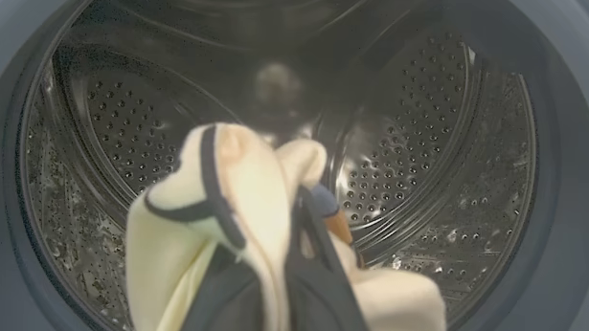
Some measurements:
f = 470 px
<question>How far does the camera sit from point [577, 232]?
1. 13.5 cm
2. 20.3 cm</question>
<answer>2</answer>
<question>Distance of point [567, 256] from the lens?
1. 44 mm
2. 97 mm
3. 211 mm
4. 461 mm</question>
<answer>3</answer>
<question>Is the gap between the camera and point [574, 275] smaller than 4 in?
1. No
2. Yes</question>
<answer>1</answer>
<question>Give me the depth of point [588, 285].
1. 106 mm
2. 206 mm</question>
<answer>2</answer>
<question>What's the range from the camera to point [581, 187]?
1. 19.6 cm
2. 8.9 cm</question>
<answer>1</answer>
